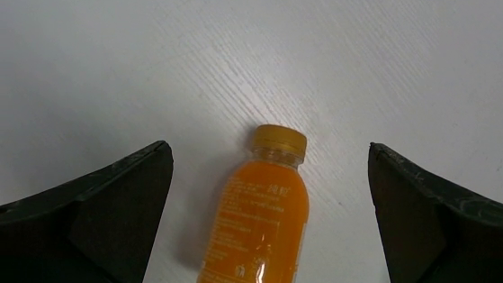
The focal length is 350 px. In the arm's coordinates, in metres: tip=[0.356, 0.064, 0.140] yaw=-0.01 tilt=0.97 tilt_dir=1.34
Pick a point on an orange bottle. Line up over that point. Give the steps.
Orange bottle: pixel (256, 228)
Where the gripper would land: (223, 140)
Gap right in the image ~ 0.013 m
Gap up in the image ~ -0.052 m
Image right, in the arm's axes = (cos(yaw), sin(yaw)) = (cos(-0.01), sin(-0.01)) = (1.000, -0.010)
Image up, in the arm's axes = (-sin(yaw), cos(yaw)) = (0.010, 1.000)
Move = gap right * image right + gap up * image up = 0.013 * (1.000, -0.010) + (-0.052) * (0.010, 1.000) = (0.012, -0.052) m
Goal = tip + move = (0.356, 0.064) + (0.012, -0.052) = (0.368, 0.012) m
Length of the move = sqrt(0.012**2 + (-0.052)**2) = 0.053 m
Lined up before the move (within 0.02 m)? 0.053 >= 0.02, so no
